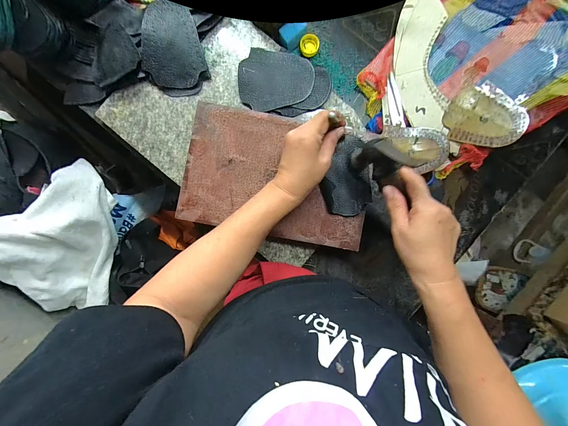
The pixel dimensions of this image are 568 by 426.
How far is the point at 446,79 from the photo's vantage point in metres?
0.389

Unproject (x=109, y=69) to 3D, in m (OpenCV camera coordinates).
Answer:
(-0.271, -0.223, 0.391)

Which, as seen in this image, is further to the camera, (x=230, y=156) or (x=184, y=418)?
(x=230, y=156)

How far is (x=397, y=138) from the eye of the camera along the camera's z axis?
403mm

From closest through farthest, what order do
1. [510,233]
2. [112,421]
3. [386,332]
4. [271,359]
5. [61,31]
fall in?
[112,421] → [271,359] → [386,332] → [61,31] → [510,233]

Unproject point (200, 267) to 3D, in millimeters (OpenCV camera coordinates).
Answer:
(-95, 62, 284)

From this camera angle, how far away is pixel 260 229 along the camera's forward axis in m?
0.315

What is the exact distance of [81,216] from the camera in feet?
1.723

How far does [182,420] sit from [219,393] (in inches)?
0.87

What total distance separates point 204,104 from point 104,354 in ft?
1.085

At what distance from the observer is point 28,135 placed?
23.68 inches

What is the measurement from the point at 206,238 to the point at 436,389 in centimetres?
27.1

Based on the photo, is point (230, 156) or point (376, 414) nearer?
point (376, 414)

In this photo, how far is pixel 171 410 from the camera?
13.9 cm

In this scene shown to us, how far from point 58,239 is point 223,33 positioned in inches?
20.53

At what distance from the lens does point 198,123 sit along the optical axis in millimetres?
380

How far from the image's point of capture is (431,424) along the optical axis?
0.176 m

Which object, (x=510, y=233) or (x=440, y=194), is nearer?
(x=440, y=194)

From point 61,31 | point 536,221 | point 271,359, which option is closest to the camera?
point 271,359

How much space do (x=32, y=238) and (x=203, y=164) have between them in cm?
41.2

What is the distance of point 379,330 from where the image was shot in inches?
10.69

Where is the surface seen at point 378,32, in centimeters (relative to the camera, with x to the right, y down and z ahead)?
(15.8, -30.3, 42.4)

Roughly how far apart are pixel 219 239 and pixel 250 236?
0.036 m
